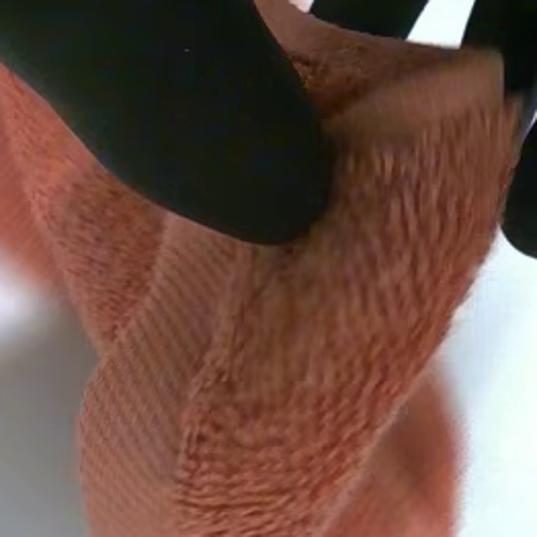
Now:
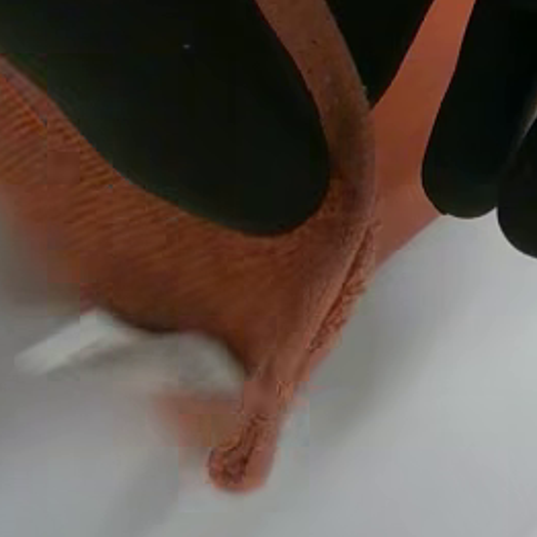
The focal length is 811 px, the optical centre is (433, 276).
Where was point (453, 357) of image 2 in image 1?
out of view
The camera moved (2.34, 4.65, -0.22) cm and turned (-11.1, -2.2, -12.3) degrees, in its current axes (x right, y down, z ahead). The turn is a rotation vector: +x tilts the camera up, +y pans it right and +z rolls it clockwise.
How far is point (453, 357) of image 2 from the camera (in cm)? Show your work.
In image 1: out of view, so can't triangulate
Estimated depth ≈ 27.2 cm
